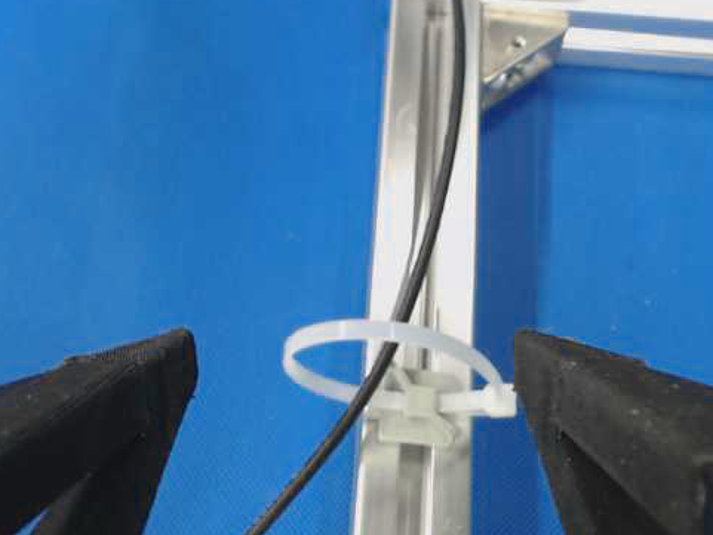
How much distance separates the camera from pixel x=313, y=22? -> 34.2 cm
Compute the depth of pixel x=654, y=197 in camera coordinates. -> 31.2 cm
How far away does pixel x=298, y=242 sit from the point where this was shot? -> 30.0 cm
farther from camera: pixel x=645, y=423 or pixel x=497, y=174? -> Pixel x=497, y=174
how about pixel x=515, y=310, is it farther than 50 cm from the camera -> No
dist pixel x=497, y=174 to pixel x=515, y=310? -> 4.9 cm
What's the camera depth reading for pixel x=464, y=18? -> 30.6 cm
